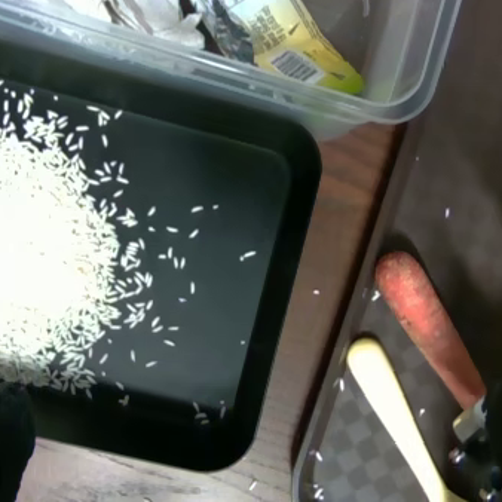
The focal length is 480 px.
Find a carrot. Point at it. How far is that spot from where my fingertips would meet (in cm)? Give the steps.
Where the fingertips would meet: pixel (251, 406), depth ≈ 9.5 cm
Carrot: pixel (403, 279), depth ≈ 27.0 cm
Forward = object depth - fingertip depth = 27.0 - 9.5 = 17.5 cm
Right of the fingertips ≈ 8.3 cm
Down from the fingertips ≈ -0.9 cm
Straight-line distance = √(forward² + right² + down²) = √(17.5² + 8.3² + (-0.9)²) = 19.4 cm
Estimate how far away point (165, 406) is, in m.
0.28
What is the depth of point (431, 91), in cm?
19.9
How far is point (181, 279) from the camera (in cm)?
28.1
